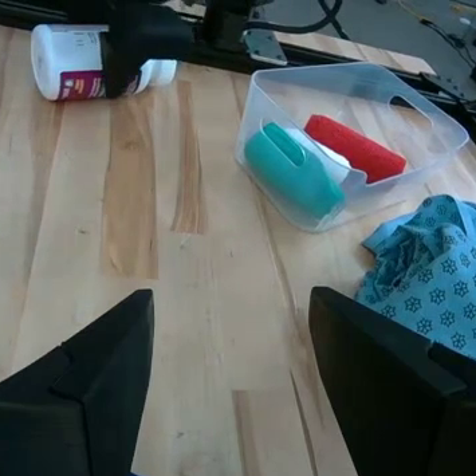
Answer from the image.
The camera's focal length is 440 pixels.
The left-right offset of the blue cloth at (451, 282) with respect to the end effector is 5.7 in right.
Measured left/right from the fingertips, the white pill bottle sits 5.0 in left.
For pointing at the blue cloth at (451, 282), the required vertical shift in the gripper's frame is down.
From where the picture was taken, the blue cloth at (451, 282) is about 10.6 in away.
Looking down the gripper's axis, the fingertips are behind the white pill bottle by 12.4 in.
